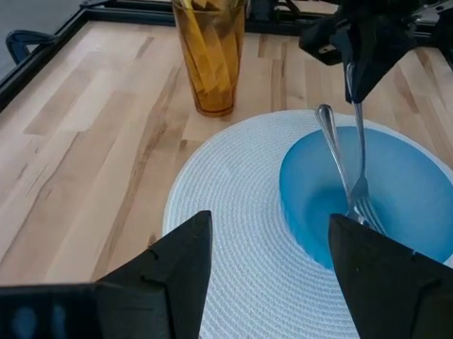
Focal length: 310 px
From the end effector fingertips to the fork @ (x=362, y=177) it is 29 cm.
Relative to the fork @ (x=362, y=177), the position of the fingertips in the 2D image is lower.
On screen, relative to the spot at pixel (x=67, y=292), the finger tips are higher.
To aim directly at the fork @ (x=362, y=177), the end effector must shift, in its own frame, down.
